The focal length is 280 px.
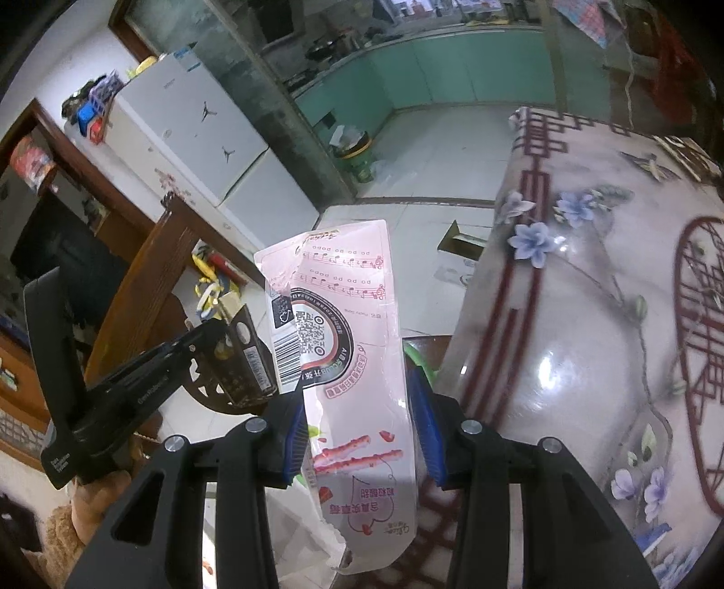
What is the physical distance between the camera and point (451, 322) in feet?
3.421

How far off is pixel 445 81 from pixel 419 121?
46.8 cm

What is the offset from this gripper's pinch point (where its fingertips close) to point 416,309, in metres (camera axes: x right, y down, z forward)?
(0.221, -0.019, 1.010)

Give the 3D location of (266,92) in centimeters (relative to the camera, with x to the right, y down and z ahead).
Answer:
(-49.9, -109.8, 106.1)

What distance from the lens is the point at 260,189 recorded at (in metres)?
1.341

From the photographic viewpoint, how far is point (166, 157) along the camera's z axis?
2.911 feet

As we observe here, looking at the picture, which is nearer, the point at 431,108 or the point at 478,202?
the point at 478,202

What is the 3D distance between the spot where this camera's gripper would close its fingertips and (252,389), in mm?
131

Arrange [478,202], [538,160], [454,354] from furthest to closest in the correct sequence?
[478,202], [538,160], [454,354]

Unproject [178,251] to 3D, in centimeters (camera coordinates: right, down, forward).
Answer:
(-29.7, -8.7, 37.2)

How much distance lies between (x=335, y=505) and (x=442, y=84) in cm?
266.4

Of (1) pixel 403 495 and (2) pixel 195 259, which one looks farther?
(2) pixel 195 259

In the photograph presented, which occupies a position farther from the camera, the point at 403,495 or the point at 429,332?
the point at 429,332

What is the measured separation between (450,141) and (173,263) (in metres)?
1.900

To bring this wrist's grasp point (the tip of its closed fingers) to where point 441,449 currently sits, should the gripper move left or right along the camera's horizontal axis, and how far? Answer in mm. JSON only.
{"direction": "right", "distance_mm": 22}

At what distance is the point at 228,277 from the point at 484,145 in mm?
1887

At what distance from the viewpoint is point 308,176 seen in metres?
1.631

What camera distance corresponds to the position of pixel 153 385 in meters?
0.112

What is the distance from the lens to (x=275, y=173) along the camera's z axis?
4.564 feet

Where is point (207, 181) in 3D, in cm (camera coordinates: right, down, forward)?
(-73.6, -58.3, 107.1)

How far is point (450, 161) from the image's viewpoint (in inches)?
59.79

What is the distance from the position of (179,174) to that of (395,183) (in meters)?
1.237

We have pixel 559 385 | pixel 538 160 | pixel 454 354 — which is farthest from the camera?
pixel 538 160

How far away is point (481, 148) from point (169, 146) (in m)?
1.759

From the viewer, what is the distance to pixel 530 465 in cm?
6.0

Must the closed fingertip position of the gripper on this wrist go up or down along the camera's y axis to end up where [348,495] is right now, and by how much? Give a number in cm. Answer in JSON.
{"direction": "down", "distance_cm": 3.7}

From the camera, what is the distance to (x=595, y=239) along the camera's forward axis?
22.8cm
